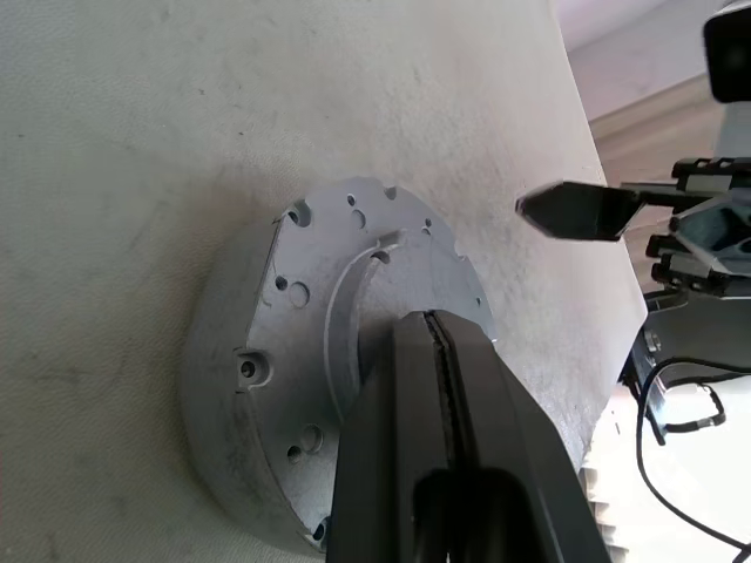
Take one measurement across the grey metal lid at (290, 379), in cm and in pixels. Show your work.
True size ≈ 9.9 cm
Opposite edges: (206, 484), (430, 208)
Size in the image = √((430 − 206)² + (484 − 208)²) = 355 px
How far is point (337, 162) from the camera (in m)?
0.179
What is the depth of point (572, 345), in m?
0.346
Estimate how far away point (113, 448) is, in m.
0.096
